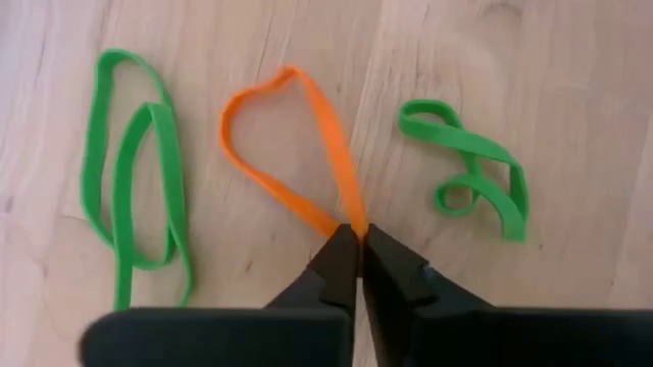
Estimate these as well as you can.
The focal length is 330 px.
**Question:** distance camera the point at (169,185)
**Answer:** 10.5 centimetres.

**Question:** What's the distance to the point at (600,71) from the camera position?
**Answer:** 10.3 centimetres.

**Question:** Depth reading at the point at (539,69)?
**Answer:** 10.4 centimetres.

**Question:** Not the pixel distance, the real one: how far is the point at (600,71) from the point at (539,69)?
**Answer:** 1.9 centimetres.

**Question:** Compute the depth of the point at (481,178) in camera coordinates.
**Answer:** 10.1 centimetres.

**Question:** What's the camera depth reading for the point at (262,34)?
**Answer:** 10.9 centimetres.

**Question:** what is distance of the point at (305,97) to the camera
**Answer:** 10.8 centimetres.

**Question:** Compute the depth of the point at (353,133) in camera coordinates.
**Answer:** 10.7 centimetres.

